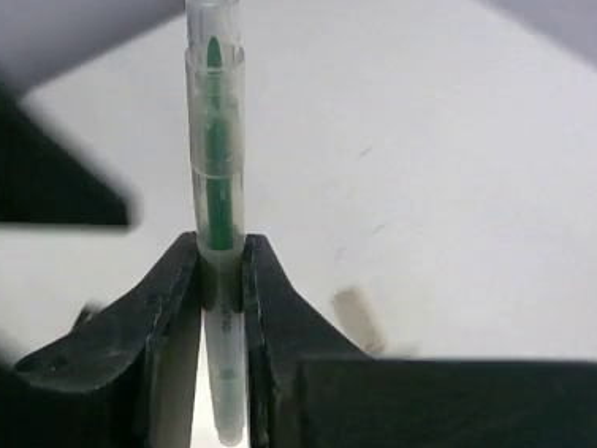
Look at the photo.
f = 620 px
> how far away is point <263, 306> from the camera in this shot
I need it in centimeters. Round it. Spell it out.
ten centimetres
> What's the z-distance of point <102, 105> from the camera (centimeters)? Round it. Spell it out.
sixty-three centimetres
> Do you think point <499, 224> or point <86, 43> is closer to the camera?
point <499, 224>
